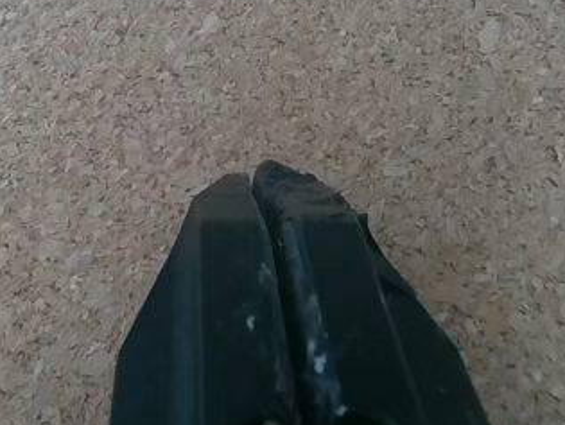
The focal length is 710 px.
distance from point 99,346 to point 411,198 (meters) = 0.050
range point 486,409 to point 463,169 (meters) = 0.036
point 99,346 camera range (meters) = 0.098
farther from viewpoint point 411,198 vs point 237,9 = point 237,9
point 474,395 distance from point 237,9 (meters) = 0.087
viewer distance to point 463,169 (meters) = 0.111
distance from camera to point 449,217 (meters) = 0.106
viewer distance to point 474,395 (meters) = 0.069
